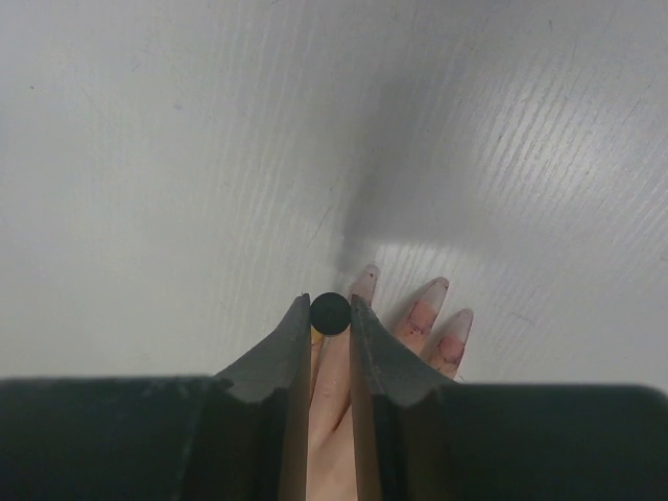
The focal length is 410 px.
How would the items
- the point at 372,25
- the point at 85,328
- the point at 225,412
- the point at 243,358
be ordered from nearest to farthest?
the point at 225,412, the point at 243,358, the point at 372,25, the point at 85,328

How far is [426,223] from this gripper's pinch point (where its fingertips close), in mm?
51

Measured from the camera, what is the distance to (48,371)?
0.280 metres

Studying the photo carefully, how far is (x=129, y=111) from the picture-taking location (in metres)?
0.175

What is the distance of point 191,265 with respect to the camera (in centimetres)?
20.5

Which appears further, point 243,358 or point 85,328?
point 85,328

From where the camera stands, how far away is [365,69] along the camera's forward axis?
145 millimetres

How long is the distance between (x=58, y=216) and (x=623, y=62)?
255 millimetres

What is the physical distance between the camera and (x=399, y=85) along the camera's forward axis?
0.145 meters

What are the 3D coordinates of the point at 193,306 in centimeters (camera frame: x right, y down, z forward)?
(-7.6, 2.7, 21.7)

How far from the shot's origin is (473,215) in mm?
159

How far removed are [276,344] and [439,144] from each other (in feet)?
0.321

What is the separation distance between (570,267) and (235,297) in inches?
5.99

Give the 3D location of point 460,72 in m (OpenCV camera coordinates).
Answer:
(0.043, -0.063, 0.138)

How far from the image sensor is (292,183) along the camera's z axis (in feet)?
0.563

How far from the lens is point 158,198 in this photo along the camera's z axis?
192mm

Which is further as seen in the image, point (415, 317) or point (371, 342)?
point (415, 317)

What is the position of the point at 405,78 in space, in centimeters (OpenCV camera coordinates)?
(2.5, -6.3, 14.3)

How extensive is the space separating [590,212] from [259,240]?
0.135m

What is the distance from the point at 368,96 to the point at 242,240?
86 mm

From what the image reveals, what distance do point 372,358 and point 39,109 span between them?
197 mm

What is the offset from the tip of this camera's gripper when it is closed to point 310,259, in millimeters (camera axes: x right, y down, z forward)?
(-10, -16, 37)

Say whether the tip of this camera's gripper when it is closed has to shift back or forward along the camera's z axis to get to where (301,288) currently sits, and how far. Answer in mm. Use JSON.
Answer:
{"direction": "forward", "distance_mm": 45}

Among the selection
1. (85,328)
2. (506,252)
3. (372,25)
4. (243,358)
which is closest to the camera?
(243,358)

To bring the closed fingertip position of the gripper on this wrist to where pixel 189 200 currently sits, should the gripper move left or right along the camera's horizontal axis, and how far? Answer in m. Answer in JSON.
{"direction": "left", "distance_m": 0.066}

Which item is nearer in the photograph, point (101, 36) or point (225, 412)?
point (225, 412)

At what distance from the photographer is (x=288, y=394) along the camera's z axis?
0.065m
